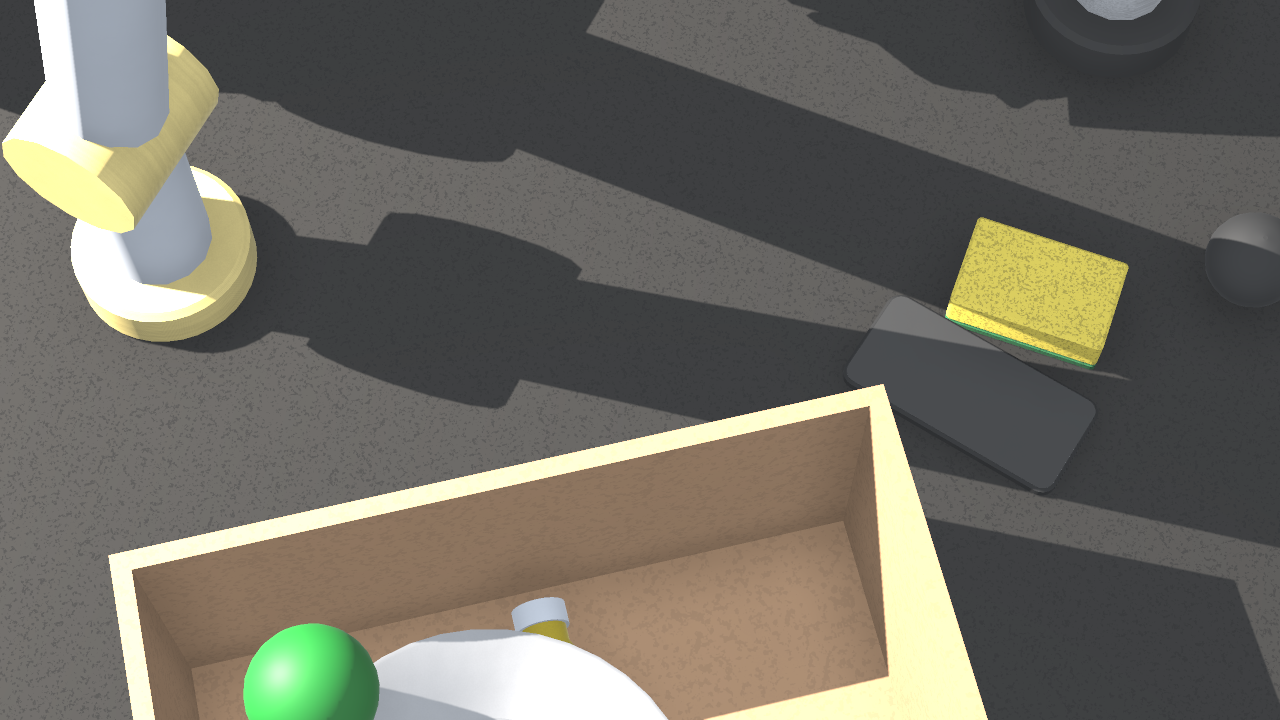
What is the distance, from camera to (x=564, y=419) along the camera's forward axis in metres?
1.352

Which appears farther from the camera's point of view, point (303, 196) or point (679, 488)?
point (303, 196)

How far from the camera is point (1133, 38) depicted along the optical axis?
1421mm

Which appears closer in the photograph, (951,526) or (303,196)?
(951,526)

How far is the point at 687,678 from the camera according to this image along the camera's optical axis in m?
1.283

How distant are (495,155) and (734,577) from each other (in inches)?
12.33

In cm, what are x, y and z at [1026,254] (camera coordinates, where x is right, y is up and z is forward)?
(23.0, 6.3, 136.3)

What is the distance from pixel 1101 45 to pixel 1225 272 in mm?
171

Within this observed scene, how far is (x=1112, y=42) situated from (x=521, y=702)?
0.562 metres

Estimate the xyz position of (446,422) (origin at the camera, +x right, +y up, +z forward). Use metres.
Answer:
(-0.114, -0.037, 1.351)

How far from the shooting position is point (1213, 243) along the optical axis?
135.8 centimetres

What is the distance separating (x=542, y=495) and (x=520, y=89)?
363mm

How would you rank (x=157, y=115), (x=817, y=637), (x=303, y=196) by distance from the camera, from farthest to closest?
(x=303, y=196)
(x=817, y=637)
(x=157, y=115)

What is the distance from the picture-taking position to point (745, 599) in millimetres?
1303

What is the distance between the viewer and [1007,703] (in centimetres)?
128.1

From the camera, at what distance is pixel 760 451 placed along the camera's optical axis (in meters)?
1.192

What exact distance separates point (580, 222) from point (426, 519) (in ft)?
0.986

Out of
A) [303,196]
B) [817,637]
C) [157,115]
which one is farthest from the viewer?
[303,196]

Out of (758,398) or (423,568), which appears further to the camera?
(758,398)

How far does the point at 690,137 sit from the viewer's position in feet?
4.698

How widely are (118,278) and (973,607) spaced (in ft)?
1.754

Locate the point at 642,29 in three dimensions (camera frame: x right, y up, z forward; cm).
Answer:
(0.2, 21.1, 146.5)

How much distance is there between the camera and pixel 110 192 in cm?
120.1
